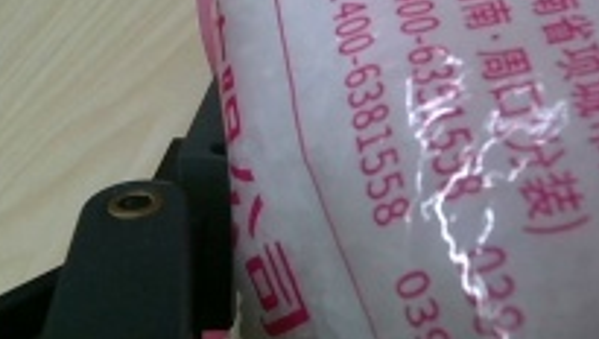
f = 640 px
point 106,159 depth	206 mm
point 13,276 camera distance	203 mm
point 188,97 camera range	202 mm
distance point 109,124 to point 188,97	30 mm
